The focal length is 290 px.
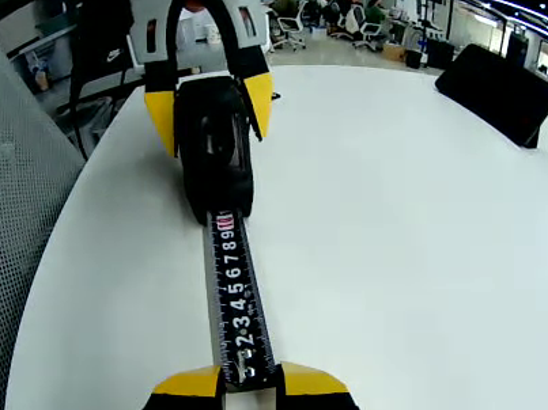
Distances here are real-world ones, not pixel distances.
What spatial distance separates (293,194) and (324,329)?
0.109 metres

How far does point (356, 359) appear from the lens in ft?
0.408

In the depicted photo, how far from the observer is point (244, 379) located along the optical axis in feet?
0.338

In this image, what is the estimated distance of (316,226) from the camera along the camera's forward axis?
0.636 feet

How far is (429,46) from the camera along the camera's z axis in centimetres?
351.8

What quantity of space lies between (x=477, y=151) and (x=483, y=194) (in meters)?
0.105

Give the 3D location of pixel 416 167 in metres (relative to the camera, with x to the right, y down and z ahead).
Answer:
(0.140, -0.039, 0.256)

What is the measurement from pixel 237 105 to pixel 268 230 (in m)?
0.083

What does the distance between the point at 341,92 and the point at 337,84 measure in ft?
0.144

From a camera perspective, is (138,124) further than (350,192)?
Yes

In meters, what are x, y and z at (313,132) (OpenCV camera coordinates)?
(0.043, -0.078, 0.300)

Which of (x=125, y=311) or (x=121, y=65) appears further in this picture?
(x=121, y=65)

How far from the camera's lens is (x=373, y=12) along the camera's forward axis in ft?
12.293

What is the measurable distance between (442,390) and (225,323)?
120 mm

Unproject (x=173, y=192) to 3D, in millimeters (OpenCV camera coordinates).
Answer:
(-80, -11, 222)

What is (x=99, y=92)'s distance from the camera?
840mm

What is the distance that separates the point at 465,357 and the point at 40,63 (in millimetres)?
1572

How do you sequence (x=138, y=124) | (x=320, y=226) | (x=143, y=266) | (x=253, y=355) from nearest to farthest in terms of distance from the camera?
(x=253, y=355), (x=143, y=266), (x=320, y=226), (x=138, y=124)

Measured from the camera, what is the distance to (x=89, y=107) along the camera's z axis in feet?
4.115

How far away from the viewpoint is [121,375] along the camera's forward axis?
0.111 m

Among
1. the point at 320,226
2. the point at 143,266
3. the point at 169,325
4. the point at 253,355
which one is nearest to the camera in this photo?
the point at 253,355

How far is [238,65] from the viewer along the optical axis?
186mm

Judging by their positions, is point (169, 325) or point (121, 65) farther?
point (121, 65)
